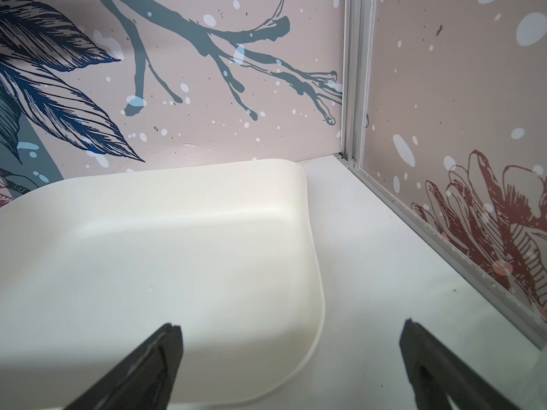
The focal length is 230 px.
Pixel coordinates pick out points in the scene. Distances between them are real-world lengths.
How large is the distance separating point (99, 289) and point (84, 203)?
0.12m

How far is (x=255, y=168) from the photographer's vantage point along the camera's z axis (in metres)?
0.32

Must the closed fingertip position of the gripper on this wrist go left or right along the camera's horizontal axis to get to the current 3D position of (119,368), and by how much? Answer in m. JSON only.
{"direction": "left", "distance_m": 0.054}

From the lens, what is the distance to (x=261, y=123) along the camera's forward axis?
0.49 metres

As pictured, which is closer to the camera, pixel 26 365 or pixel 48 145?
pixel 26 365

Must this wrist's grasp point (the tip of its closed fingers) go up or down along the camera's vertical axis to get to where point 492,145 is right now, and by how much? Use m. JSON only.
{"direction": "up", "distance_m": 0.111}

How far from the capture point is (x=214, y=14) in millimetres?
396

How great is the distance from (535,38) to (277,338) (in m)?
0.34

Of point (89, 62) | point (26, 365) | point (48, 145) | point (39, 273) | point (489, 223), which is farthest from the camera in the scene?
point (48, 145)

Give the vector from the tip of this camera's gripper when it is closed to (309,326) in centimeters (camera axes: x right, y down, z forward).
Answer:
(2.6, 5.4, 11.5)

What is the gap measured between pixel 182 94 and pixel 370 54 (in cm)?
35.3

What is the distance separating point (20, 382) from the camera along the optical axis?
0.21 meters

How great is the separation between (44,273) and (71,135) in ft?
0.80

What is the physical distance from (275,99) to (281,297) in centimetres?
37.9

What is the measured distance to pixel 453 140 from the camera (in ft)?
0.92

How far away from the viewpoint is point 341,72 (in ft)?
1.57

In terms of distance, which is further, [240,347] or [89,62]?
[89,62]

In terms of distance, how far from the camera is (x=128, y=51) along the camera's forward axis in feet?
1.30

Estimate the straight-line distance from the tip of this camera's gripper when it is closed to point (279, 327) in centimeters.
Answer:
13.1

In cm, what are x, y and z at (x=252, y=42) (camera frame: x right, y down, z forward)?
(-3.8, -27.9, 42.6)

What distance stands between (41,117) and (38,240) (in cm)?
21.4

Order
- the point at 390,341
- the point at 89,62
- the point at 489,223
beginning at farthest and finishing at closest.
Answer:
the point at 89,62 → the point at 489,223 → the point at 390,341

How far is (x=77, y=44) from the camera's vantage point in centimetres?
38.1

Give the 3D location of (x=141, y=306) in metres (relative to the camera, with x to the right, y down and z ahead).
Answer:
(-0.136, 0.099, 0.250)

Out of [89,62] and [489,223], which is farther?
[89,62]

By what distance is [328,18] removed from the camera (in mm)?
429

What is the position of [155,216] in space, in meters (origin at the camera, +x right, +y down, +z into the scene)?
(-0.174, 0.015, 0.354)
